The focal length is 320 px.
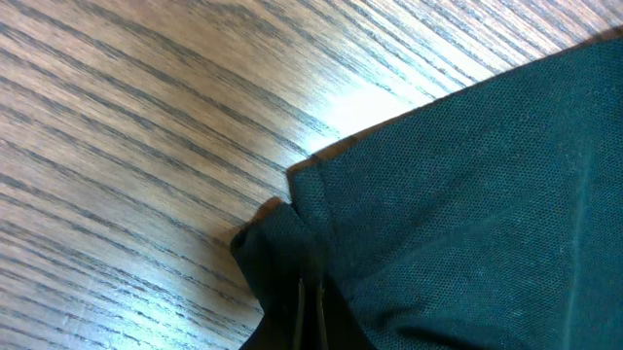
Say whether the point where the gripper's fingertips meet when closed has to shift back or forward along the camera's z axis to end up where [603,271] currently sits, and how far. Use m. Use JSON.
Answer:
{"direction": "forward", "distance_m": 0.019}

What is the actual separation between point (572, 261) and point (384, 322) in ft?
0.232

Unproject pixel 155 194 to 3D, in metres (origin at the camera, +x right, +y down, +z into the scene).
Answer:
(-0.044, 0.005, 0.089)

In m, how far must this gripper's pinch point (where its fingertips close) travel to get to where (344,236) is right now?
0.018

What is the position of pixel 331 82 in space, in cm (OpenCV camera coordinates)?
(0.5, -2.7, 9.1)

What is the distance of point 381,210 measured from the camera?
0.097m

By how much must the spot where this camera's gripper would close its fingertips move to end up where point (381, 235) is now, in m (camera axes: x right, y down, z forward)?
(0.022, -0.015, 0.003)

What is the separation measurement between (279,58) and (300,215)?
0.149ft

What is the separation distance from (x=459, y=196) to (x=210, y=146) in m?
0.078

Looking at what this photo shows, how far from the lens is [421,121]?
3.77 inches

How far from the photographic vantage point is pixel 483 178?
101 millimetres

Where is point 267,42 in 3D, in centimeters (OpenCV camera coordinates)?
(-1.3, -3.7, 8.7)

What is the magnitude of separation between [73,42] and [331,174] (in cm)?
7.7

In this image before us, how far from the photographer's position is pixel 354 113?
0.094 metres

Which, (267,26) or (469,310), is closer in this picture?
(267,26)

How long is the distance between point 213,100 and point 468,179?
8.1 centimetres

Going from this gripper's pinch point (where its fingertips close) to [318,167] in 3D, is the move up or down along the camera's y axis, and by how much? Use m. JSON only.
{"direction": "up", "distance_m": 0.036}

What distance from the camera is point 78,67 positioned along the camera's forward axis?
82 millimetres

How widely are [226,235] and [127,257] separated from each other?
2.9 centimetres

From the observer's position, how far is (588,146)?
0.104 metres

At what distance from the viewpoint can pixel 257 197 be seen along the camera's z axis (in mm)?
93

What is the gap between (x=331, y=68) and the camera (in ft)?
0.298

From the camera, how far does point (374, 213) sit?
97 mm

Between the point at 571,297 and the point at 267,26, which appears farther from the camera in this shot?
the point at 571,297
